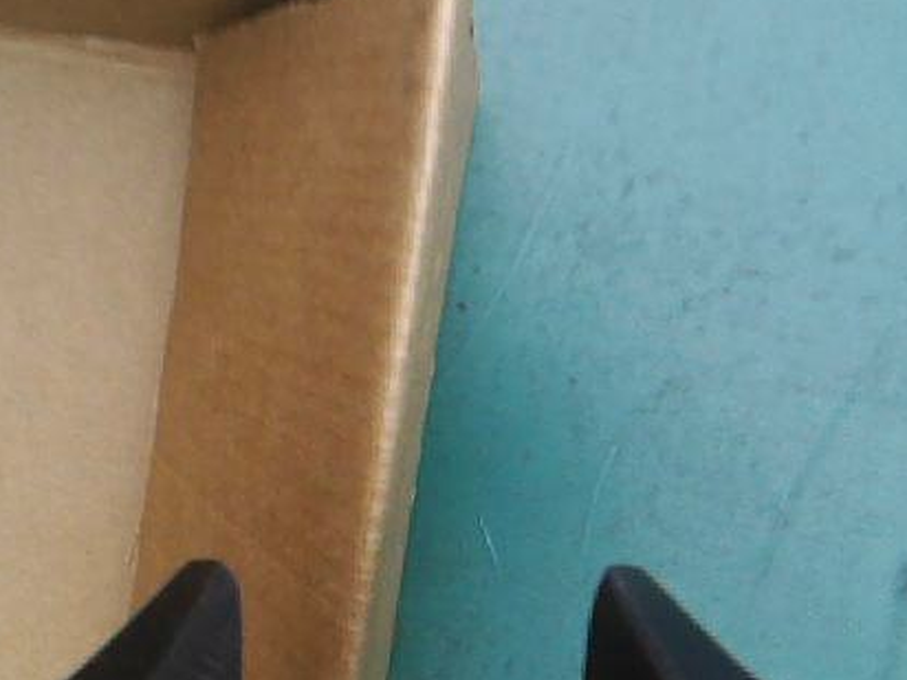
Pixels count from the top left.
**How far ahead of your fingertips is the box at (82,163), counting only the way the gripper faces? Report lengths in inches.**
6in

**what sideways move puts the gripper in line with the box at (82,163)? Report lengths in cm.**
Left 8cm

